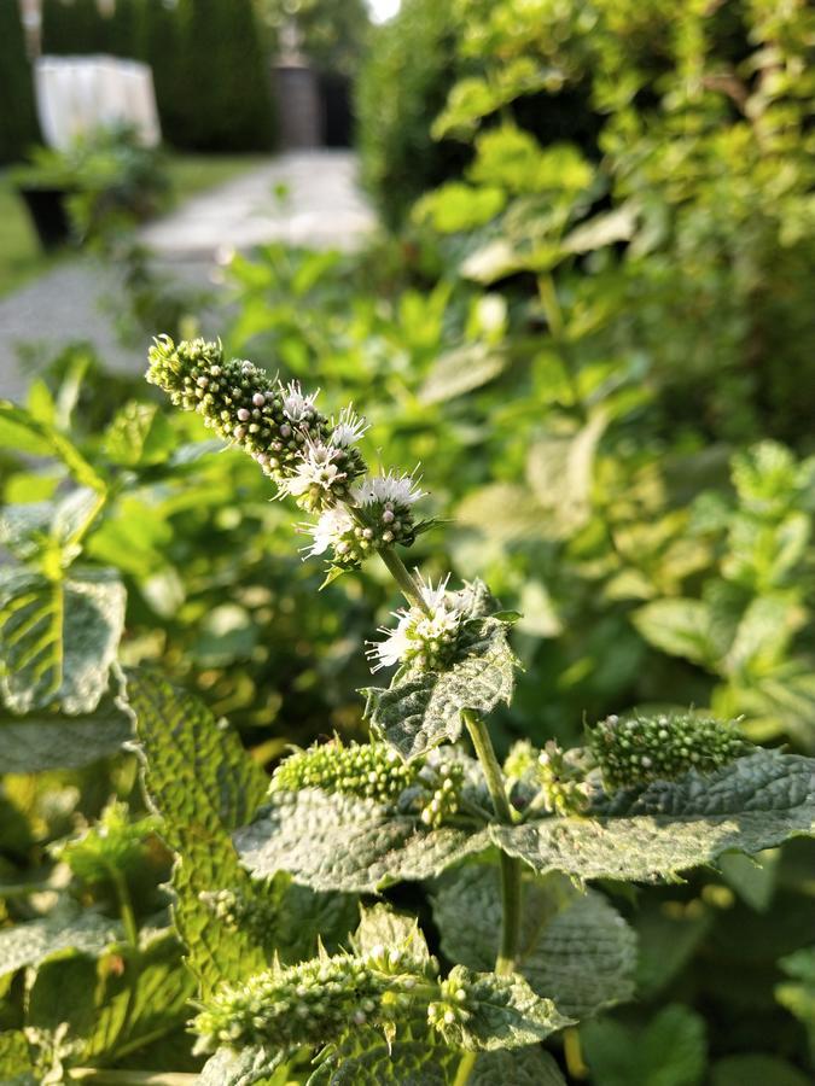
distance from camera to the serrated green leaf at (x=199, y=819): 253 mm
distance from camera to the plant stem at (x=508, y=862): 237 mm
distance from camera to the flowering mint spike at (x=314, y=999): 199 mm
distance from camera to the spot at pixel (x=283, y=823): 242 mm
distance from camera to the spot at pixel (x=461, y=928): 262 mm
distance from camera to the spot at pixel (x=31, y=554): 339 mm
the spot at pixel (x=239, y=804) z distance from camera: 258 mm
